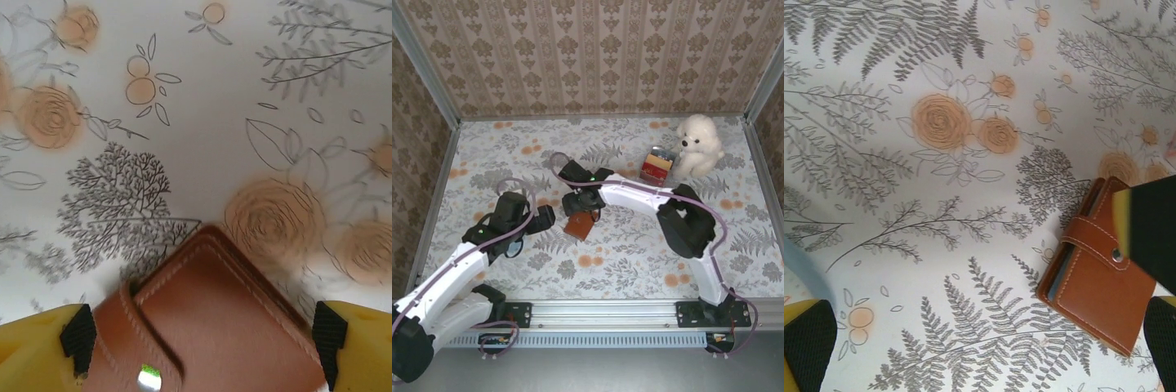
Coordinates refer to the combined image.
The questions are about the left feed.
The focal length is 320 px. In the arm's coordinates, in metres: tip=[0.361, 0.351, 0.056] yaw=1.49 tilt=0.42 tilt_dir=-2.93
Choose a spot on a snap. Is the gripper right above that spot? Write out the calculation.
Snap: pixel (149, 377)
Where the gripper would land: (211, 291)
Error right in the picture ≈ -0.023 m
Error up in the picture ≈ -0.033 m
Picture right, in the arm's axes = (cos(yaw), sin(yaw)) = (cos(1.49), sin(1.49)) = (0.081, 0.997)
Picture up, in the arm's axes = (-sin(yaw), cos(yaw)) = (-0.997, 0.081)
Move = error right * picture right + error up * picture up = -0.023 * (0.081, 0.997) + (-0.033) * (-0.997, 0.081) = (0.031, -0.026) m
Target = tip + move = (0.361, 0.351) + (0.031, -0.026) = (0.392, 0.325) m
Distance to move = sqrt(0.031^2 + (-0.026)^2) = 0.040 m
Lined up (within 0.02 m)? 0.040 >= 0.02, so no
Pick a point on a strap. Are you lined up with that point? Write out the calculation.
Strap: pixel (130, 326)
Where the gripper would land: (211, 291)
Error right in the picture ≈ -0.031 m
Error up in the picture ≈ -0.014 m
Picture right, in the arm's axes = (cos(yaw), sin(yaw)) = (cos(1.49), sin(1.49)) = (0.081, 0.997)
Picture up, in the arm's axes = (-sin(yaw), cos(yaw)) = (-0.997, 0.081)
Move = error right * picture right + error up * picture up = -0.031 * (0.081, 0.997) + (-0.014) * (-0.997, 0.081) = (0.011, -0.032) m
Target = tip + move = (0.361, 0.351) + (0.011, -0.032) = (0.372, 0.319) m
Distance to move = sqrt(0.011^2 + (-0.032)^2) = 0.034 m
Lined up (within 0.02 m)? 0.034 >= 0.02, so no
